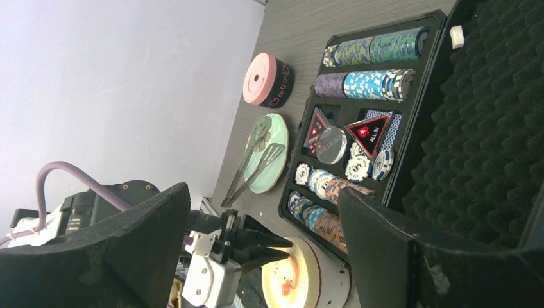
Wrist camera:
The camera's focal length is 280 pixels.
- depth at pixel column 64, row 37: 73cm
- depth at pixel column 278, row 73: 62cm
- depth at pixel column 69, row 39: 73cm
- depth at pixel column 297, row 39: 68cm
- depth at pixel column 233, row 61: 95cm
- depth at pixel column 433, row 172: 28cm
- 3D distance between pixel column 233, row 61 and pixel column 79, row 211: 75cm
